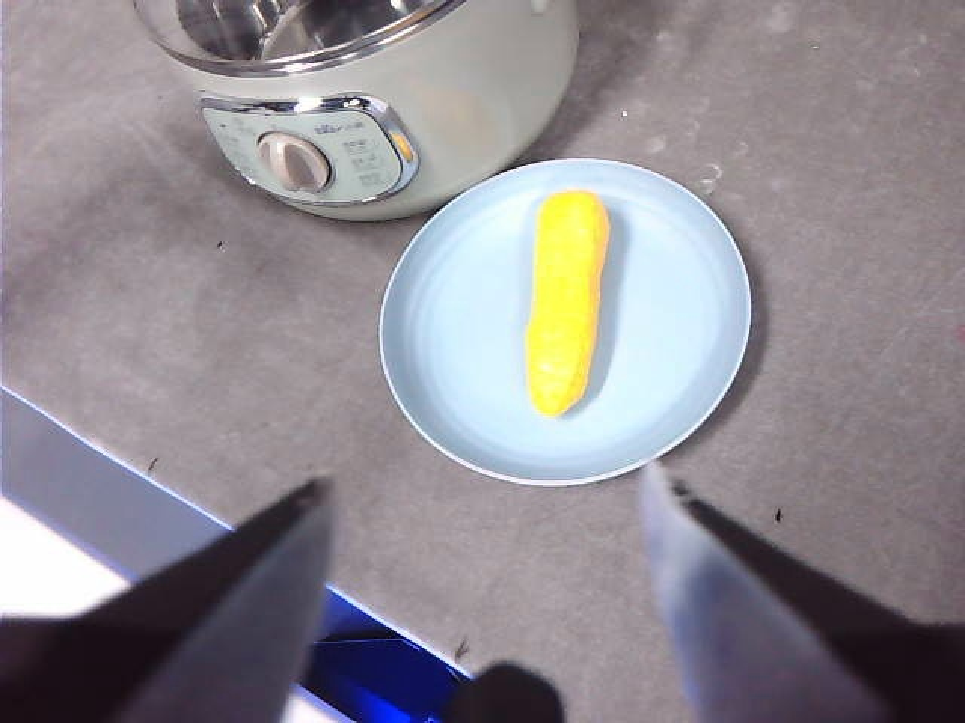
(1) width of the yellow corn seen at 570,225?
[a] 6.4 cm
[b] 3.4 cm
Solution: b
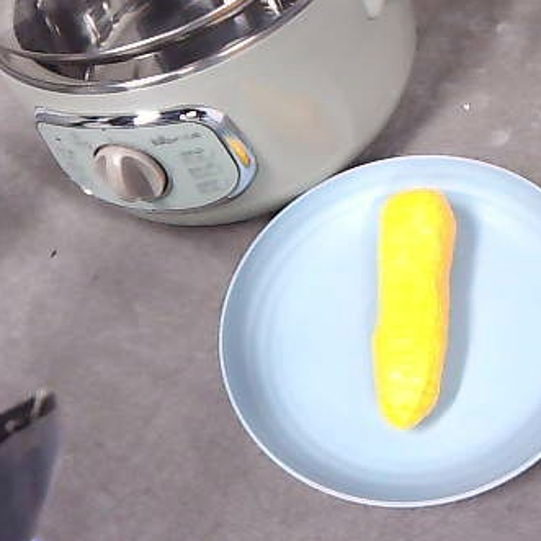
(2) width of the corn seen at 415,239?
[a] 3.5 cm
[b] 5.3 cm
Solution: a
